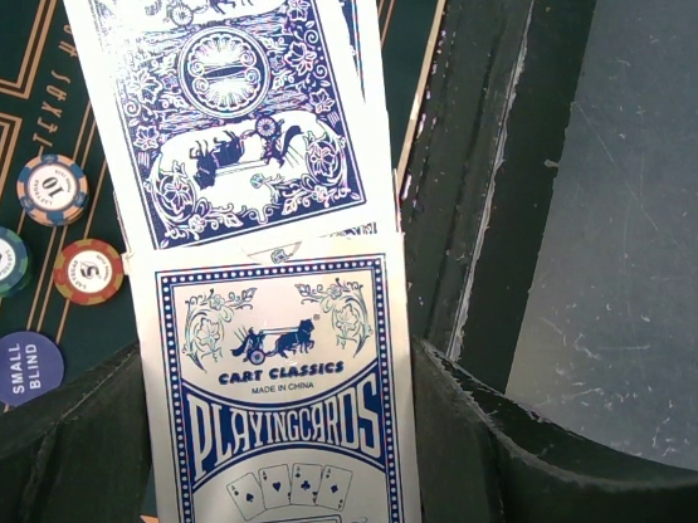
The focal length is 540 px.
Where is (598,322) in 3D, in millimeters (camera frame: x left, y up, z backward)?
(-187, -46, -420)

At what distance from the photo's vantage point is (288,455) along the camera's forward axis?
5.04 inches

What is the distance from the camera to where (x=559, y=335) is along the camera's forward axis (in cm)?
41.2

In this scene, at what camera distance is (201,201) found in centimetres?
12.2

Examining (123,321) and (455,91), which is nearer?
(123,321)

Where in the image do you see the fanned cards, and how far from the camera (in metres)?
(225,92), 0.124 metres

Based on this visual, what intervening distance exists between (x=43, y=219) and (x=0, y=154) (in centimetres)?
5.5

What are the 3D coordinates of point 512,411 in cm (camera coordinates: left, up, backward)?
(-2.8, -2.6, -9.5)

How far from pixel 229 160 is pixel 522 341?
13.03 inches

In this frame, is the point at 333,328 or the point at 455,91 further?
the point at 455,91

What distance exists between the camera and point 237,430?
12.5 cm

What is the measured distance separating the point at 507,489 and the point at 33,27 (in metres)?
0.381

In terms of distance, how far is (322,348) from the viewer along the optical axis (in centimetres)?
12.9

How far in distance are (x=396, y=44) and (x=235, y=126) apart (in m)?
0.297

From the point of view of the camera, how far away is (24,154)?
0.326 meters

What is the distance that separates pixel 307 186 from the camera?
0.420 ft

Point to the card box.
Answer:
(276, 456)

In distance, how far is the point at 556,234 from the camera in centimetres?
41.2

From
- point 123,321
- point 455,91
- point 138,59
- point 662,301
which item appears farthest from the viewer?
point 662,301
